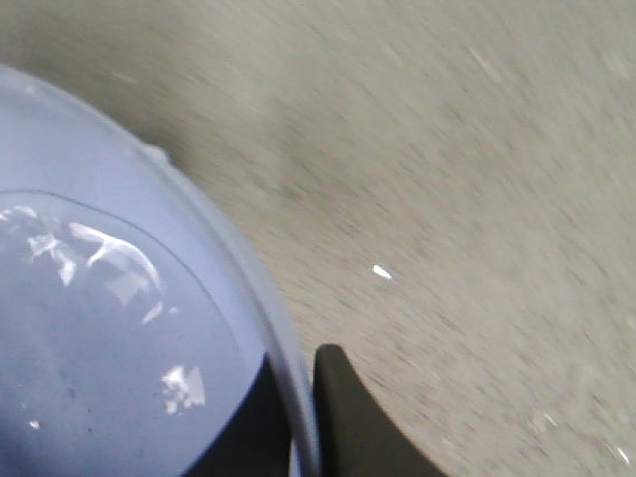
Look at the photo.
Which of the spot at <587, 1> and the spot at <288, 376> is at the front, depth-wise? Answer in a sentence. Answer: Looking at the spot at <587, 1> and the spot at <288, 376>, the camera sits closer to the spot at <288, 376>.
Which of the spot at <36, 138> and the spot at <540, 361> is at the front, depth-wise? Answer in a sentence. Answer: Looking at the spot at <36, 138> and the spot at <540, 361>, the camera sits closer to the spot at <36, 138>.
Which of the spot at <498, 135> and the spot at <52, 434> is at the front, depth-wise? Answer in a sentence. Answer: Looking at the spot at <498, 135> and the spot at <52, 434>, the camera sits closer to the spot at <52, 434>.
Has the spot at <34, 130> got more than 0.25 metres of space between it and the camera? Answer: no
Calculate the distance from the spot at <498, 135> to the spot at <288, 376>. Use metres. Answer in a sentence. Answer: distance from the spot at <498, 135> to the spot at <288, 376> is roughly 0.24 metres
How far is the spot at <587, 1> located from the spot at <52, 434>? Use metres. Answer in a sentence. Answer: Between the spot at <587, 1> and the spot at <52, 434>, the distance is 0.33 metres.
